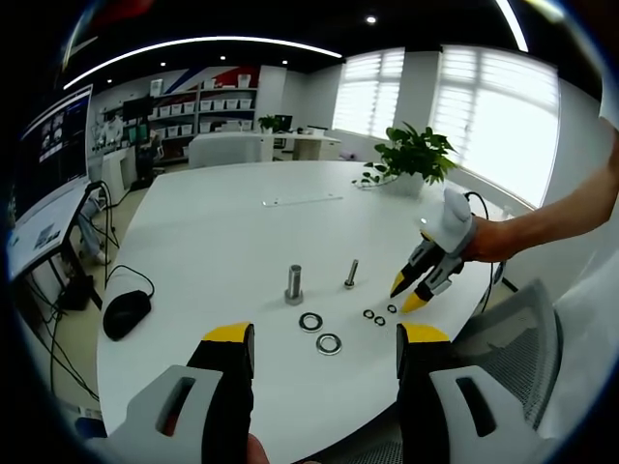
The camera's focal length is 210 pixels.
Am I right that the large washers at 329,343 is closer to the camera than pixel 459,303, or not? Answer in JSON.
Answer:
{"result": true}
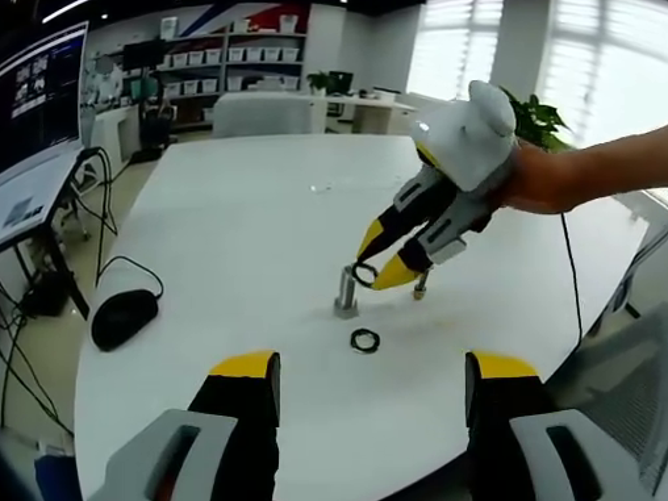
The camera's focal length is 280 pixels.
Am I right that pixel 383,333 is closer to the camera than the small upright bolt at 421,289, or not? Answer in JSON.
Answer:
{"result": true}
